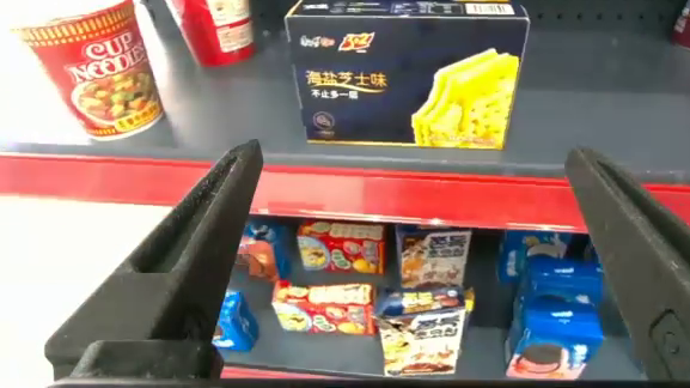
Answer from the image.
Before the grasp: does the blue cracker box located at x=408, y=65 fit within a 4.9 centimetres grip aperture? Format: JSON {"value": false}
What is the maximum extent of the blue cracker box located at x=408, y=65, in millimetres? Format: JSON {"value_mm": 156}
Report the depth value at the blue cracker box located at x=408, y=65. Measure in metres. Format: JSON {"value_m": 0.271}
